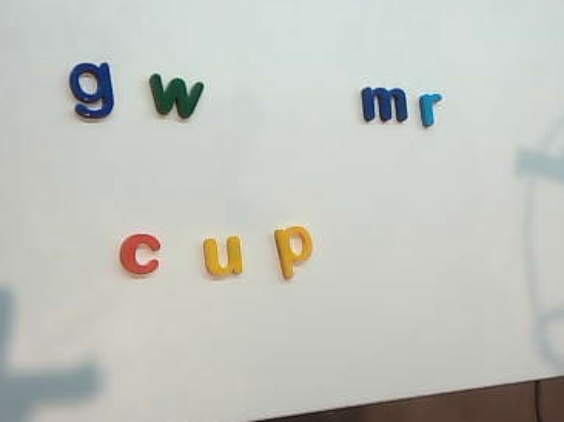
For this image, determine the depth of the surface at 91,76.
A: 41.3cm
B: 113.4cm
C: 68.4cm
A
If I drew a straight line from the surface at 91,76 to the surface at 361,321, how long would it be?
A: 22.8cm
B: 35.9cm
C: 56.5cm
A
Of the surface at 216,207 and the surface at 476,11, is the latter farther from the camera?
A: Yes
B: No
A
